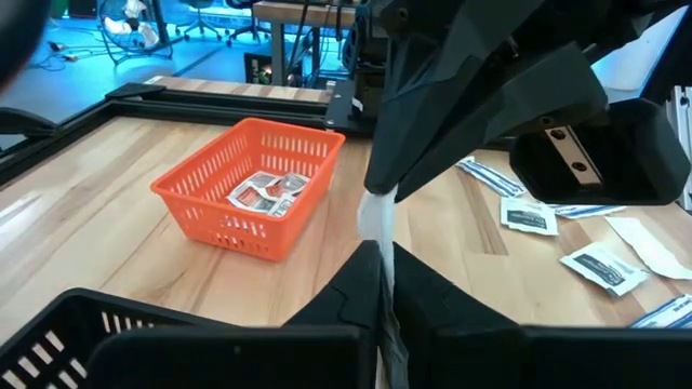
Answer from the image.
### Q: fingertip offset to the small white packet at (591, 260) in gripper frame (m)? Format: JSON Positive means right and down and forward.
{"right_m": 0.211, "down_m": 0.106, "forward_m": 0.181}

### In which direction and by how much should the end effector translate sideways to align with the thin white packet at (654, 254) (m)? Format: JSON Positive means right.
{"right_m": 0.282}

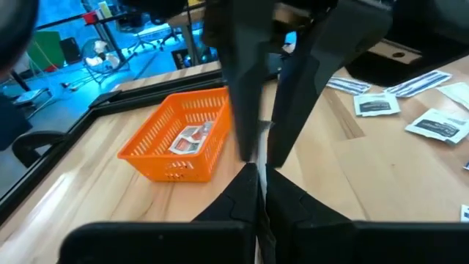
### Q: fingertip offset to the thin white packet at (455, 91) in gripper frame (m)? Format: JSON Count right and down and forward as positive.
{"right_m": 0.291, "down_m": -0.001, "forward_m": 0.229}

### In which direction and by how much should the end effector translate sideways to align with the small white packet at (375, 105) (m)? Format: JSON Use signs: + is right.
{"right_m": 0.190}

